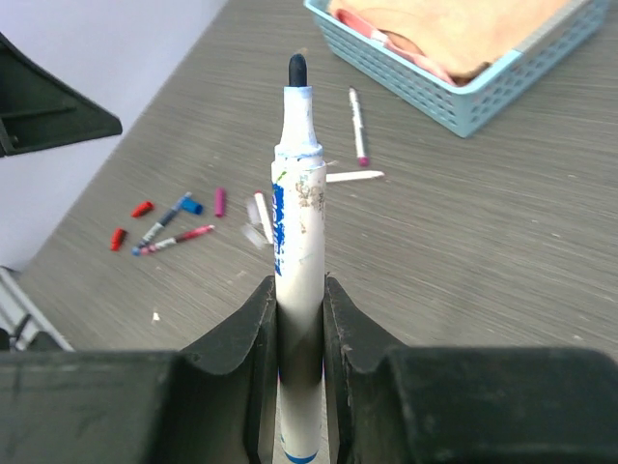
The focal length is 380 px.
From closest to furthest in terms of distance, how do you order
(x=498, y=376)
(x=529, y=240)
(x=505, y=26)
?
(x=498, y=376)
(x=529, y=240)
(x=505, y=26)

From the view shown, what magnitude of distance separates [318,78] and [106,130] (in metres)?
0.35

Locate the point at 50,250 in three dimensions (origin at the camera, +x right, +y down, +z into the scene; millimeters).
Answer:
(-426, 24, 632)

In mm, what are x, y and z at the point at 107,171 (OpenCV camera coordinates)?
(-346, -114, 665)

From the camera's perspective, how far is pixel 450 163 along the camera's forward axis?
16.18 inches

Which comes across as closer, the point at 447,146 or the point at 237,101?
the point at 447,146

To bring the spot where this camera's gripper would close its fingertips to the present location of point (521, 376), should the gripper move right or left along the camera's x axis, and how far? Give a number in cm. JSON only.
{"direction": "right", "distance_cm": 2.1}

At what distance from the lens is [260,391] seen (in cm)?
7.2

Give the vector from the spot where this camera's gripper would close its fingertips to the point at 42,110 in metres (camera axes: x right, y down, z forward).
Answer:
(-0.174, -0.103, 0.103)

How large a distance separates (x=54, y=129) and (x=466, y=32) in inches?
15.49

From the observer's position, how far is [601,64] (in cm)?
39.2

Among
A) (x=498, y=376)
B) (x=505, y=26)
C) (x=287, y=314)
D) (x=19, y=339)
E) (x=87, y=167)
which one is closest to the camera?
(x=498, y=376)

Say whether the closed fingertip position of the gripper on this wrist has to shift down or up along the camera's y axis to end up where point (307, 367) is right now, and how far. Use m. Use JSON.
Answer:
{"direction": "down", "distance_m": 0.024}

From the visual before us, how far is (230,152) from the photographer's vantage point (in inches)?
21.97

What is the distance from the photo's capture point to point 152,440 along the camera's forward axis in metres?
0.03

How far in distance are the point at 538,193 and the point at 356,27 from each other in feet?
0.93

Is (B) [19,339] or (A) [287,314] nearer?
(A) [287,314]

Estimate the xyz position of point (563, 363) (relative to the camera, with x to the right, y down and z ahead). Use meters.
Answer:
(0.023, 0.011, 0.033)

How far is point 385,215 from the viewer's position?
414mm

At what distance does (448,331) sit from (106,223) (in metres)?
0.53

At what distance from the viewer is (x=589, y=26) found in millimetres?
394

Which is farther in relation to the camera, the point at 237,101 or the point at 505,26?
the point at 237,101

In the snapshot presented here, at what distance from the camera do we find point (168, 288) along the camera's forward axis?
1.615ft

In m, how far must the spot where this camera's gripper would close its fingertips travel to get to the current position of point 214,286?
0.34

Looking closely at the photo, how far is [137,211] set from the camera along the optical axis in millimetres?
565

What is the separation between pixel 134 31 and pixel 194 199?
395 mm

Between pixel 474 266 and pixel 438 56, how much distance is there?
0.22 m
